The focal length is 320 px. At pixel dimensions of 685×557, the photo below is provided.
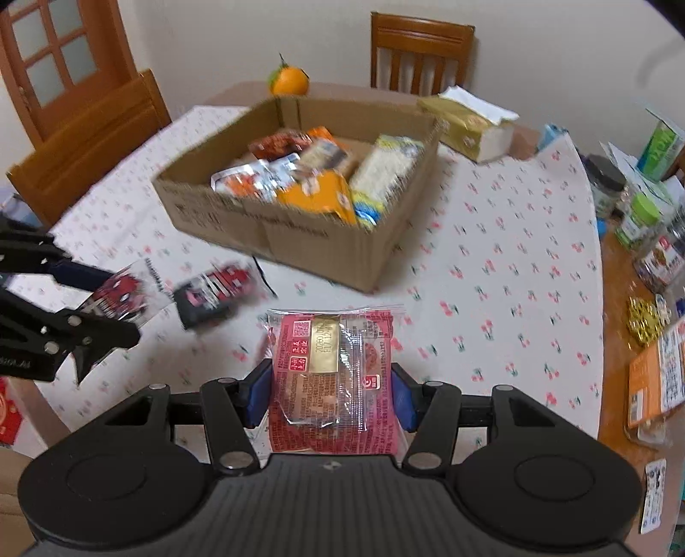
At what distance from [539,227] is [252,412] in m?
0.386

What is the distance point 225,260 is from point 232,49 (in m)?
1.515

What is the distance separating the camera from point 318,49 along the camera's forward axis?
1.076 metres

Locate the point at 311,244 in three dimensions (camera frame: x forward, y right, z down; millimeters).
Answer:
(259, -18, -40)

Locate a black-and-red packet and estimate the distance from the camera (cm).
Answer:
(218, 291), 27.0 cm

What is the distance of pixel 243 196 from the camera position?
0.813 feet

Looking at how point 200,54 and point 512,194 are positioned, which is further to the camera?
point 200,54

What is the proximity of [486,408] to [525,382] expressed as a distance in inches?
7.68

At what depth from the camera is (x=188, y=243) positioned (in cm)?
33.6

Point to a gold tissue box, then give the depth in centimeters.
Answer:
(467, 124), 37.3 centimeters

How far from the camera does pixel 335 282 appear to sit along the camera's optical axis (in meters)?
0.294

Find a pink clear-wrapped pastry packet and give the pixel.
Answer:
(332, 369)

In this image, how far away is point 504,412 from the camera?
0.237 feet

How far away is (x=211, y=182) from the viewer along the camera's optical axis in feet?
1.162

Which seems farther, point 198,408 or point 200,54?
point 200,54

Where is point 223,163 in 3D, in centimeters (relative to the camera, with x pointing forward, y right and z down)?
(37.9, -14.5, -17.3)

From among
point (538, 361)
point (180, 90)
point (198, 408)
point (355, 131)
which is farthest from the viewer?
point (180, 90)

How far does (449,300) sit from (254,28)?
5.015ft

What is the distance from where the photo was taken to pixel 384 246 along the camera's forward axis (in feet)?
0.871

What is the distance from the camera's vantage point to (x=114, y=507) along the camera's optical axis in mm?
35
